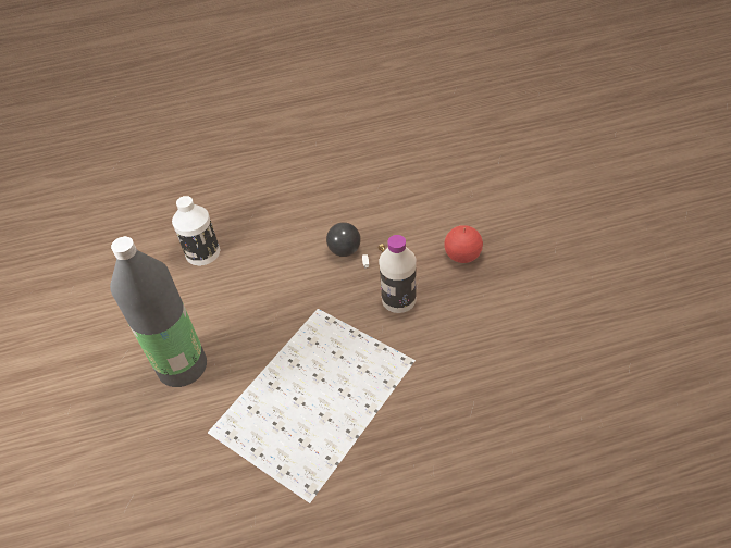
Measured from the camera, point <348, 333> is 118.5 centimeters away.
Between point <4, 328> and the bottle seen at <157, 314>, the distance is 44.5 centimeters.
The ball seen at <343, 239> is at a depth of 125.4 centimeters.
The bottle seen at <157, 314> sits 98.6 centimeters from the camera.
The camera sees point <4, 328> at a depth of 123.7 centimeters.
